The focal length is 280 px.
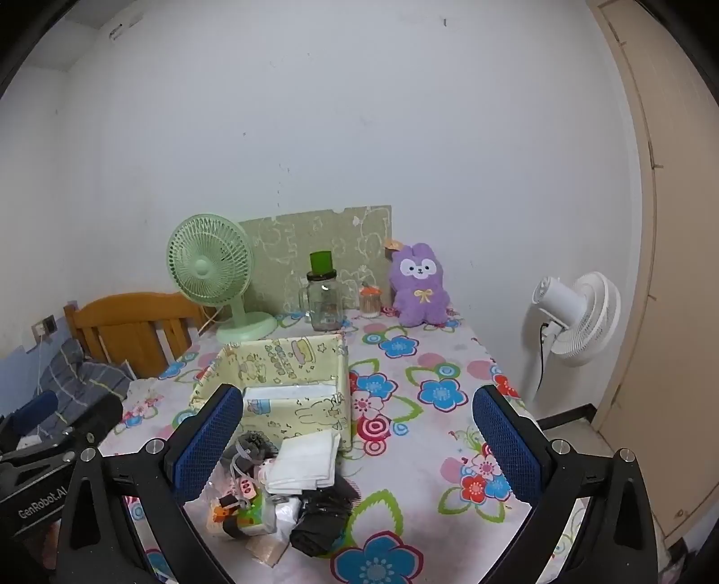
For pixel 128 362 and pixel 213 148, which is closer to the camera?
pixel 213 148

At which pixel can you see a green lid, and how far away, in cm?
(321, 262), 61.4 cm

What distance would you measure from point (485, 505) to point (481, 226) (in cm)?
68.9

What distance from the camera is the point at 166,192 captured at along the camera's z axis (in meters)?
0.654

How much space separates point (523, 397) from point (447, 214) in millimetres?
774

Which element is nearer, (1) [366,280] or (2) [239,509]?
(2) [239,509]

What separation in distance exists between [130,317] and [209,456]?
3.440 ft

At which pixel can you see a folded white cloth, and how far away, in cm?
(308, 462), 23.8 cm

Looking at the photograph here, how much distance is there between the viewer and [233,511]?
0.672 ft

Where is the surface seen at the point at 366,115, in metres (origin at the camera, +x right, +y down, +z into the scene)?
(0.024, -0.504, 0.597)

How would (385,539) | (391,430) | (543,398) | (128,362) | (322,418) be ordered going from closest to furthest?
1. (385,539)
2. (322,418)
3. (391,430)
4. (128,362)
5. (543,398)

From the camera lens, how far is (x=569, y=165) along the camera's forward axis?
61.4 cm

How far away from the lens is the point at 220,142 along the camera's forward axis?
61.2 centimetres

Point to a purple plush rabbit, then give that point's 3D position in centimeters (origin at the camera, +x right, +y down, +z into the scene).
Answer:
(420, 285), at (14.8, -5.2, 63.6)

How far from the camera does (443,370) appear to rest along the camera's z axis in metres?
0.467

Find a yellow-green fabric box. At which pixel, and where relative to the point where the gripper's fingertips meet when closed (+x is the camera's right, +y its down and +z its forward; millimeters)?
(288,382), offset (-114, 86, 304)

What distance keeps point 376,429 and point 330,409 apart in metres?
0.105

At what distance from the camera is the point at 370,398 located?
0.417 m

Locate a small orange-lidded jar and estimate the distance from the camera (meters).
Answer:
(370,303), 0.694 meters

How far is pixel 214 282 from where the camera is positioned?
21.06 inches

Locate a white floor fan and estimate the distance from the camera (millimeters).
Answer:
(579, 314), 576 millimeters

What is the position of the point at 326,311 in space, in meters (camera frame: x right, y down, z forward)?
(-0.073, 0.010, 0.645)

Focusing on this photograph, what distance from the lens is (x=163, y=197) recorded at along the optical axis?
2.160 ft
